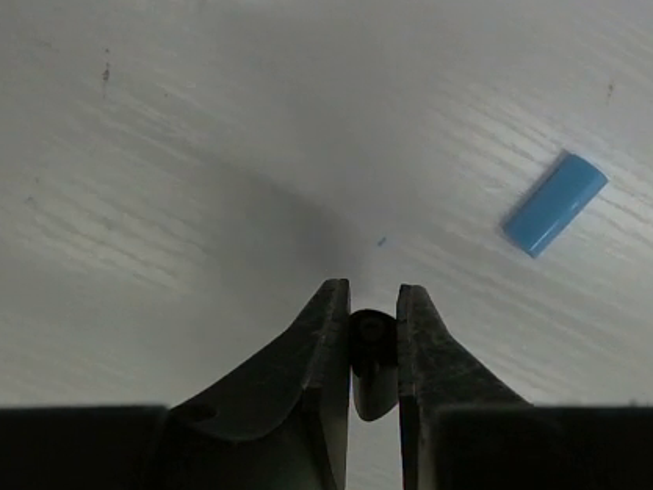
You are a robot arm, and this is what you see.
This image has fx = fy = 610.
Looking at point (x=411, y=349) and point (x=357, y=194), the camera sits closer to point (x=411, y=349).
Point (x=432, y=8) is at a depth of 0.152 metres.
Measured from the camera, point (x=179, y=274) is 0.171 metres away.
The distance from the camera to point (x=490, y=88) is 0.159 metres.
